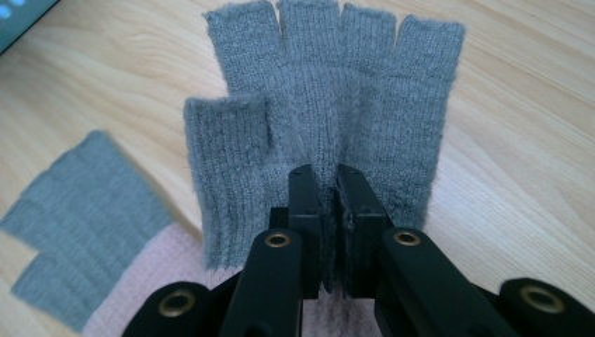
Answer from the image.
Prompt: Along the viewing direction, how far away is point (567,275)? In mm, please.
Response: 181 mm

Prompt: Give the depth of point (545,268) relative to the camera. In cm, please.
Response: 18.3 cm

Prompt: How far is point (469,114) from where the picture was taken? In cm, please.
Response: 21.3 cm

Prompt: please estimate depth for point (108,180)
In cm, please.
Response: 21.5 cm

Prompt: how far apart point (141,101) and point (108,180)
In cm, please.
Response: 6.6 cm

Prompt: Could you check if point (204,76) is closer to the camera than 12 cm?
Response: no

